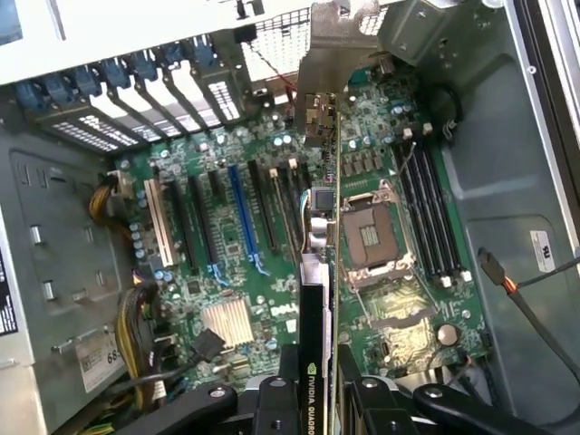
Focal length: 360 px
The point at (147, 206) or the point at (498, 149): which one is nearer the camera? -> The point at (498, 149)
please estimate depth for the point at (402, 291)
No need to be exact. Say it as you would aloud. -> Thirty-five centimetres
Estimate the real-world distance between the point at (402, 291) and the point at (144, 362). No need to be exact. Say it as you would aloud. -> Twenty-four centimetres
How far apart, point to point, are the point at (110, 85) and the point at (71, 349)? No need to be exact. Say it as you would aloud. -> Nineteen centimetres
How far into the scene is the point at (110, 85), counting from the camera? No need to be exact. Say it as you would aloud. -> Twenty-five centimetres
